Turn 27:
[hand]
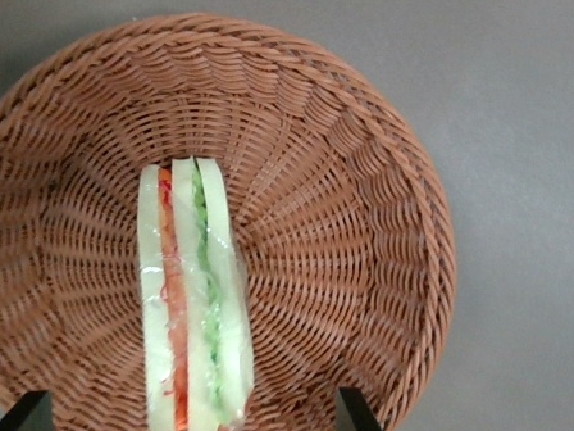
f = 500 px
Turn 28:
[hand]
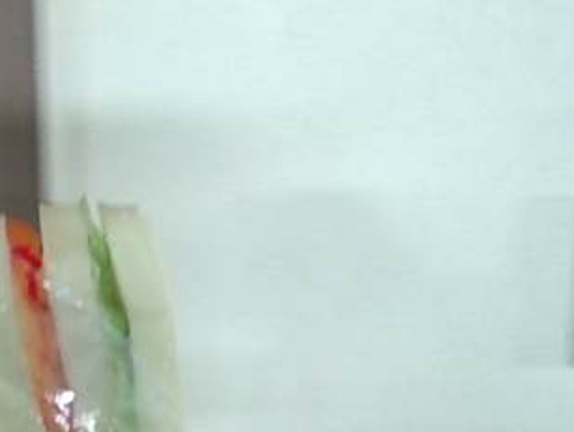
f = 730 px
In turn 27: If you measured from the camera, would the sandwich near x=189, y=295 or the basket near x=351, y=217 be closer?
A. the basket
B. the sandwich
B. the sandwich
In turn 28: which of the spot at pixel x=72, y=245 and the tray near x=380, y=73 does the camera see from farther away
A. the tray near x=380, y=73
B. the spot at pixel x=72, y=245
A. the tray near x=380, y=73
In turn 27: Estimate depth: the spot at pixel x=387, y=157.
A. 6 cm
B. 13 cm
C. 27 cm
C. 27 cm
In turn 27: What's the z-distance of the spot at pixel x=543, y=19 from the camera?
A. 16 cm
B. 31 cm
B. 31 cm
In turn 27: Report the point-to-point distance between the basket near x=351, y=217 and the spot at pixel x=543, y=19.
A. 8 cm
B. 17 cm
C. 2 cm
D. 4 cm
B. 17 cm
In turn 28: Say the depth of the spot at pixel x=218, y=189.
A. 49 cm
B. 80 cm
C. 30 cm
C. 30 cm
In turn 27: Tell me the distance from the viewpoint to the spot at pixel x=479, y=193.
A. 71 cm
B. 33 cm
B. 33 cm
